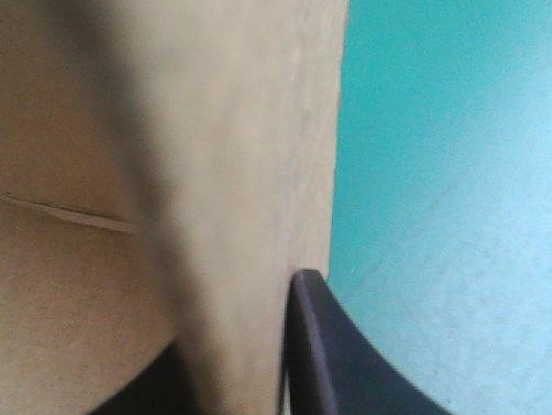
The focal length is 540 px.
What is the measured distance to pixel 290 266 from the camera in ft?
0.388

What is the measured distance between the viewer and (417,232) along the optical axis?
218mm

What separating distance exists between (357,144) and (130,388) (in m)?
0.187

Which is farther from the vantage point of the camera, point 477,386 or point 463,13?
point 463,13

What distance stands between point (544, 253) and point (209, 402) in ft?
0.562

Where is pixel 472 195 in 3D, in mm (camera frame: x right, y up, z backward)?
(79, 5, -223)

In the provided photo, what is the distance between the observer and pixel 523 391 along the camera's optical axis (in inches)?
7.23

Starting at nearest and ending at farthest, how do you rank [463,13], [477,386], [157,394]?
1. [157,394]
2. [477,386]
3. [463,13]

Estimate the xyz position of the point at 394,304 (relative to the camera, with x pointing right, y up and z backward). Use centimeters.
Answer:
(4.3, -3.5, -20.5)

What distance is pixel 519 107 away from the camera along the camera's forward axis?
0.242m

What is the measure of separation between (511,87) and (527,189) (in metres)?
0.055

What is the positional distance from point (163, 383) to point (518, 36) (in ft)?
0.831

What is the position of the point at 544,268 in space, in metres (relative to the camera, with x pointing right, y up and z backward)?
(0.097, -0.021, -0.203)

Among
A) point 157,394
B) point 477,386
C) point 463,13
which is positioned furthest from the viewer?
point 463,13

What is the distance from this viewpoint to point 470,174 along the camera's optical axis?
8.98 inches

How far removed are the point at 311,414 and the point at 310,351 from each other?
0.011m

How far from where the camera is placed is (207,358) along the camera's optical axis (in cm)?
8.3

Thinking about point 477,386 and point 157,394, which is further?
point 477,386

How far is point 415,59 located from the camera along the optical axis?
0.875ft

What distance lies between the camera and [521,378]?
0.186 meters

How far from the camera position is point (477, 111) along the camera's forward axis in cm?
24.4

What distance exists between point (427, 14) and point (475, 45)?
33 mm
